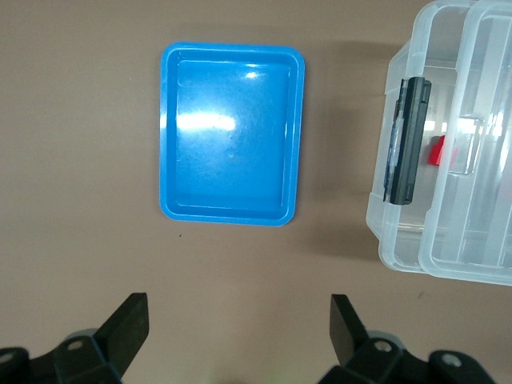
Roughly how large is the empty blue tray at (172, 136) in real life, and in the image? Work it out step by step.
Actual size ≈ 33.1 cm
Edge pixels: (225, 222), (234, 45)
Size in pixels = sqrt((234 - 225)^2 + (222 - 45)^2) = 177 px
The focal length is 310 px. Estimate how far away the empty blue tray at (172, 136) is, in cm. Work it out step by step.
Distance from the camera = focal length * actual size / size in pixels = 310 * 33.1 / 177 = 58.0 cm
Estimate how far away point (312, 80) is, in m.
0.590
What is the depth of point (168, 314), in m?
0.675
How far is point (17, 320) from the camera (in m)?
0.686
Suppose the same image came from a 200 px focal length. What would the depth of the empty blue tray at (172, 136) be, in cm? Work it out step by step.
Distance from the camera = focal length * actual size / size in pixels = 200 * 33.1 / 177 = 37.4 cm
